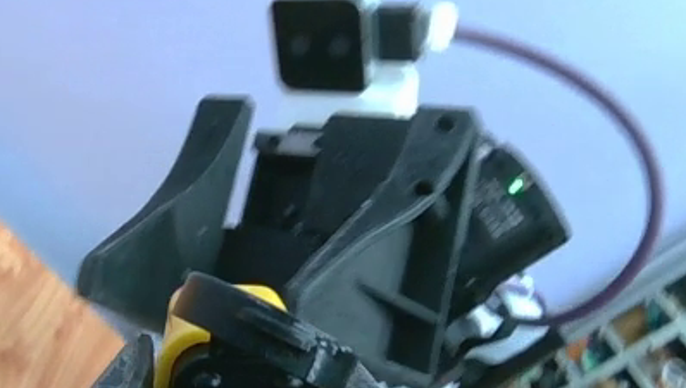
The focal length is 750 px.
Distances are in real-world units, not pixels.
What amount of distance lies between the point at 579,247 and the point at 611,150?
0.108 meters

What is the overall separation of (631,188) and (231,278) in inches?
25.17

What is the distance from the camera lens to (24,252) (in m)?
0.725

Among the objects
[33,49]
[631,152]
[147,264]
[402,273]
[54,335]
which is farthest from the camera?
[631,152]

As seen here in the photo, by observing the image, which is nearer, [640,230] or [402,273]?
[402,273]

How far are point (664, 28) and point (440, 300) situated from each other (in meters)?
0.609

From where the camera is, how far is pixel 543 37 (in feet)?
2.513

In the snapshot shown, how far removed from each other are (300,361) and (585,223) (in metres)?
0.754

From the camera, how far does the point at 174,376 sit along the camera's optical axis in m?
0.124

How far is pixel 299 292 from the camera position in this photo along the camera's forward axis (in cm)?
19.0

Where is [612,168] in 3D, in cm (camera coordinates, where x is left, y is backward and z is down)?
(-27.3, -81.1, -2.4)

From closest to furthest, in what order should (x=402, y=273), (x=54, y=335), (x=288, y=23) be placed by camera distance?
(x=402, y=273) < (x=288, y=23) < (x=54, y=335)

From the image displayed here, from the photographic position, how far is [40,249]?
0.807m

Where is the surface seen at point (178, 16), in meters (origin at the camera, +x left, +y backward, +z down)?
(0.164, -0.740, -0.174)

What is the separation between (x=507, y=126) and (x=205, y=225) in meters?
0.568

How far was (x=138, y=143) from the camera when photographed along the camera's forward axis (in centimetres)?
77.7

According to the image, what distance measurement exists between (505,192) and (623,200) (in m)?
0.519

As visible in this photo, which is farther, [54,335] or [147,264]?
[54,335]

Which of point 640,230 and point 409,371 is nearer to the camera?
point 409,371

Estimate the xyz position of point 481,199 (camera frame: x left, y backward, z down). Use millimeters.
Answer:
(-61, -349, 3)

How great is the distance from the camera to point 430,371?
0.254 m

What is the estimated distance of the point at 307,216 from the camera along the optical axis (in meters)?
0.286

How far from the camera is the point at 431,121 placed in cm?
27.5
